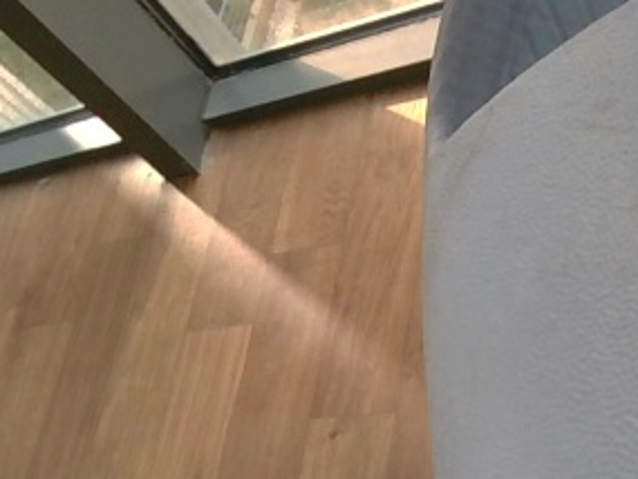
The surface at column 157, row 437 has a depth from the camera of 1.06 m.
The distance between the lens and the surface at column 144, row 372 is 1.14 m.
Of the surface at column 285, row 193 and the surface at column 59, row 233, the one nearer the lens is the surface at column 285, row 193.
The distance from the camera to the surface at column 39, row 330 is 1.32 m.
